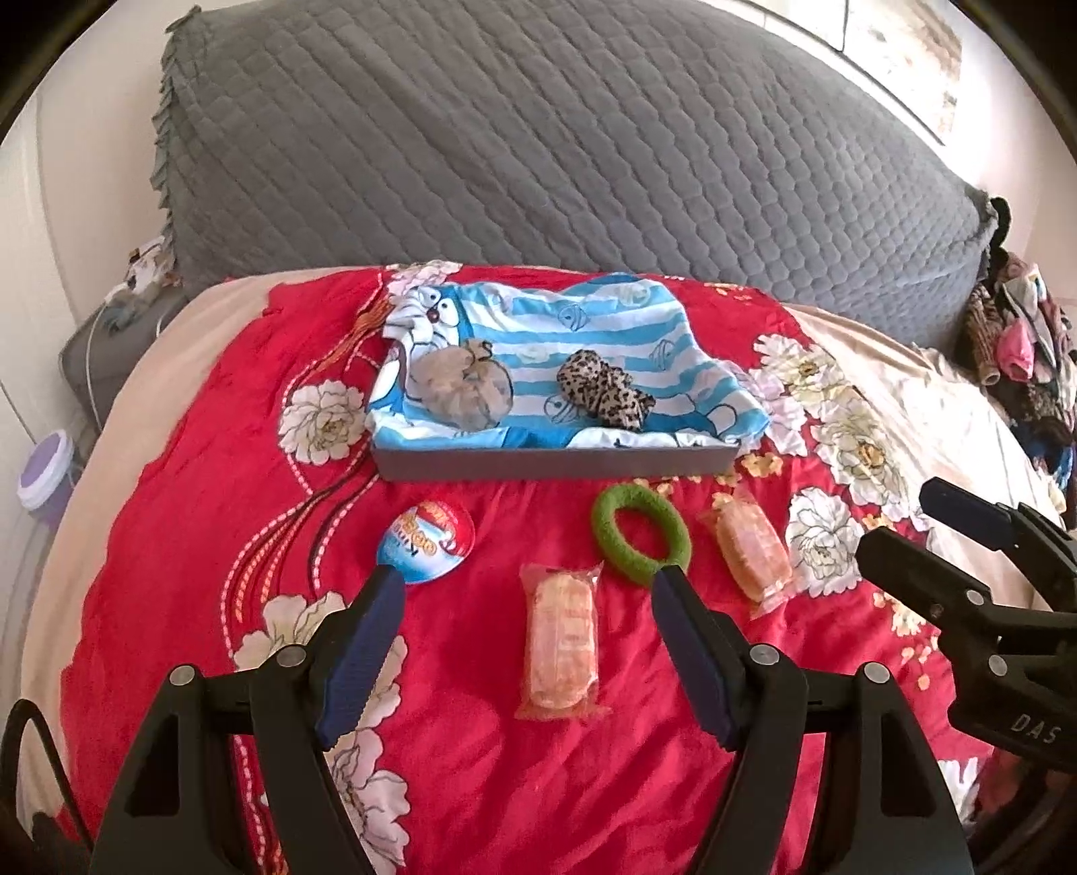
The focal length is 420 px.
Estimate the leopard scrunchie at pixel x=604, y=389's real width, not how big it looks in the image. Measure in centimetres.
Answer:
Maybe 5 cm.
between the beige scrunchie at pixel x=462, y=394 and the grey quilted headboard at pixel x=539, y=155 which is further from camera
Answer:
The grey quilted headboard, by depth.
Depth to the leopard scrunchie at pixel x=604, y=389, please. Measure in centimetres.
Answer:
Around 35 cm.
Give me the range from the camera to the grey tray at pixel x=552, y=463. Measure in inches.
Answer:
The grey tray at pixel x=552, y=463 sits about 12 in away.
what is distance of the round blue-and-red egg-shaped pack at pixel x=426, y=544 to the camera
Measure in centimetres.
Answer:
I'd estimate 25 cm.
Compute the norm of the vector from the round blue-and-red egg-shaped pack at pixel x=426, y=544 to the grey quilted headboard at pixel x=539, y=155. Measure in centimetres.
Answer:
I get 59 cm.
